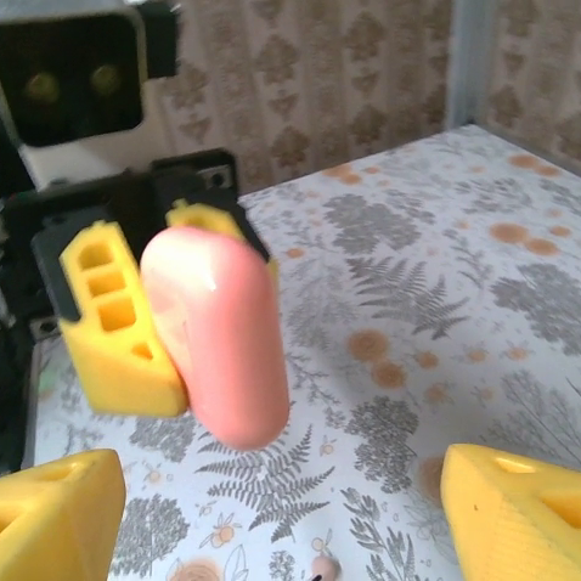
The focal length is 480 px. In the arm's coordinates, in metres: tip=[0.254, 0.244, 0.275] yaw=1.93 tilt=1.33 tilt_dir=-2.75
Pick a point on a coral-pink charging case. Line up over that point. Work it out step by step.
Coral-pink charging case: pixel (209, 288)
Where the gripper would land: below the image
Gap right in the image ≈ -0.013 m
Gap up in the image ≈ 0.028 m
Image right, in the arm's axes = (cos(yaw), sin(yaw)) = (cos(1.93), sin(1.93)) = (-0.352, 0.936)
Image up, in the arm's axes = (-sin(yaw), cos(yaw)) = (-0.936, -0.352)
Move = gap right × image right + gap up × image up = -0.013 × (-0.352, 0.936) + 0.028 × (-0.936, -0.352) = (-0.022, -0.022) m
Goal = tip + move = (0.254, 0.244) + (-0.022, -0.022) = (0.232, 0.222) m
Distance to move = √((-0.022)² + (-0.022)²) = 0.031 m
Lined up before the move (within 0.02 m)? 0.031 ≥ 0.02, so no
